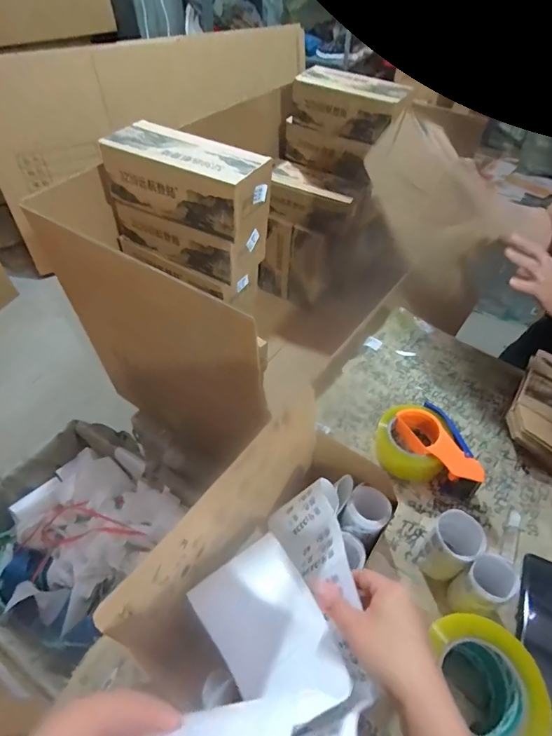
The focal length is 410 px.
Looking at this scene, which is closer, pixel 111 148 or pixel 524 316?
pixel 111 148

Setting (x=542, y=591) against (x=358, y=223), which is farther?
(x=358, y=223)

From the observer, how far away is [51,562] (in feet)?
3.040

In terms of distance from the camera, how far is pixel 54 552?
94.4 centimetres

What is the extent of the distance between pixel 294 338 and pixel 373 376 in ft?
2.813

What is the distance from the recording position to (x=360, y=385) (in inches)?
31.13

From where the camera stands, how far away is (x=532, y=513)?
2.022 feet

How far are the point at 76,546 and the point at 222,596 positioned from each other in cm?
66.3

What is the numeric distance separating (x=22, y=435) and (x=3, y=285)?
40.57 inches

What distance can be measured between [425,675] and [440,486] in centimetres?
37.6

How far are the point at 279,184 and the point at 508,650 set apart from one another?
3.975ft

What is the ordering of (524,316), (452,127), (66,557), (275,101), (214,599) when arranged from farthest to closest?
(524,316), (275,101), (452,127), (66,557), (214,599)

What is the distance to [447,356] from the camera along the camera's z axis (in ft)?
2.811

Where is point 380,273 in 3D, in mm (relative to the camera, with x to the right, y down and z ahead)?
(360, -329, 1419)

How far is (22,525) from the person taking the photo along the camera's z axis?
3.136ft

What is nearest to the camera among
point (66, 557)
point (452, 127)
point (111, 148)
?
point (111, 148)

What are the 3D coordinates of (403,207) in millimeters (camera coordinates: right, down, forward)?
(263, -330, 844)

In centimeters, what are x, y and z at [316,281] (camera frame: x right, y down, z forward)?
(14.4, -30.9, 146.3)

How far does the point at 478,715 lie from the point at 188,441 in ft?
2.397

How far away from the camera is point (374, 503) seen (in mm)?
511

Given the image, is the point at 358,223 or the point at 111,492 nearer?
the point at 111,492

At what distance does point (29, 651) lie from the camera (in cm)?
77.8

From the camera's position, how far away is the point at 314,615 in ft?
1.261
